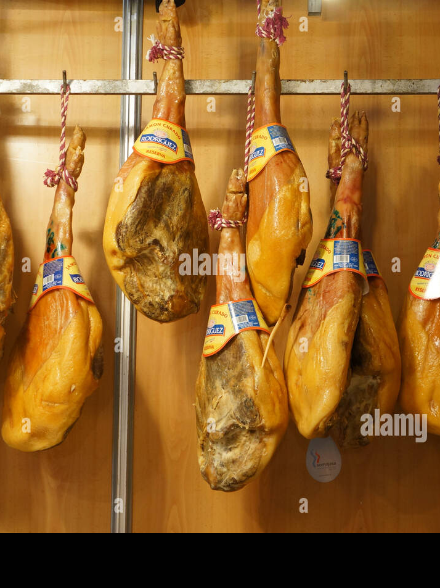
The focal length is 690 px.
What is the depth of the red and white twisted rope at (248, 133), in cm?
259.0
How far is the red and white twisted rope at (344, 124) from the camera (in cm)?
254.3
